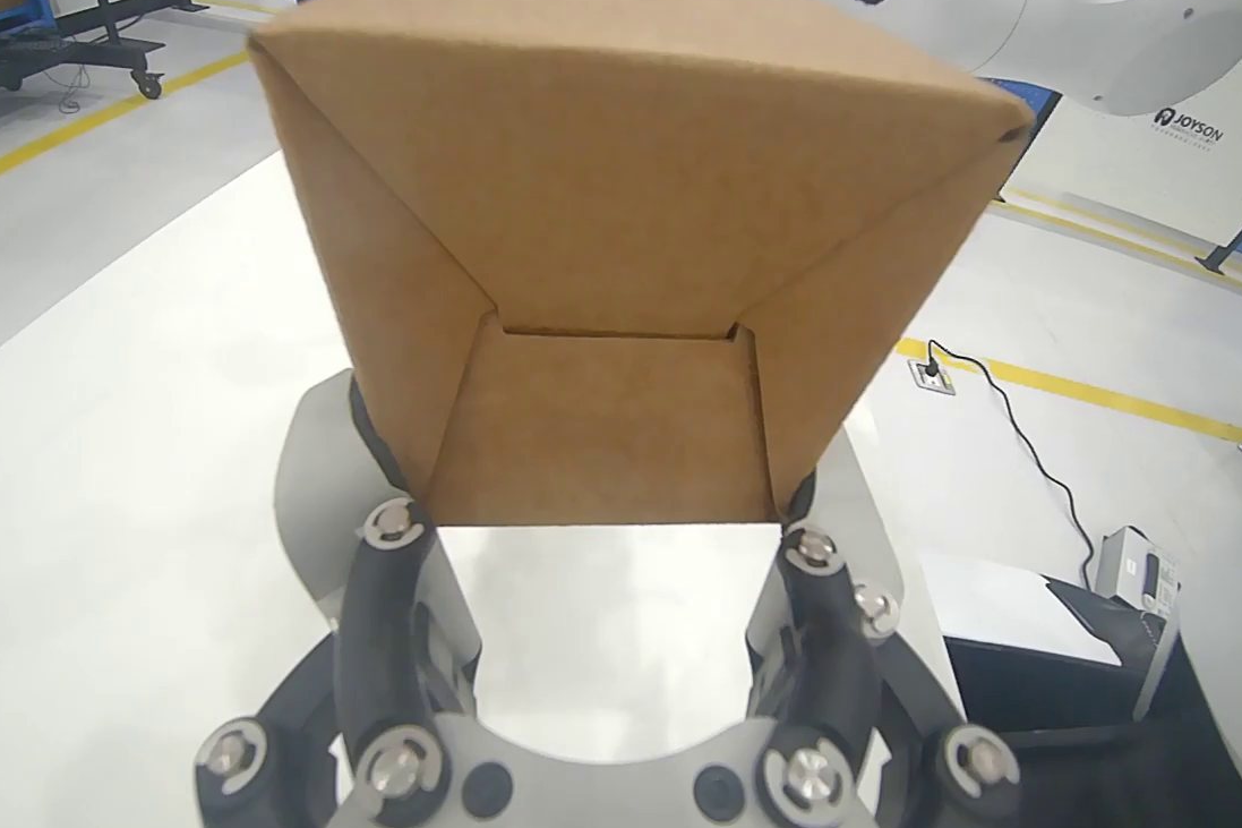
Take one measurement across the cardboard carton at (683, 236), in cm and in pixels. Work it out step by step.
True span ≈ 8.4 cm
Edge pixels: (311, 236), (965, 236)
Apparent span = 965 - 311 = 654 px
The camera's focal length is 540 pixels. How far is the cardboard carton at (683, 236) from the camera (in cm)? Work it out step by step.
Depth = focal length * true span / apparent span = 540 * 8.4 / 654 = 6.9 cm
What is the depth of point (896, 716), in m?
0.082
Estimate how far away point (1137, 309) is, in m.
2.160
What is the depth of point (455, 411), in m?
0.092
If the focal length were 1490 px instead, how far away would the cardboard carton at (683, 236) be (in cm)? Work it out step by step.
Depth = focal length * true span / apparent span = 1490 * 8.4 / 654 = 19.1 cm
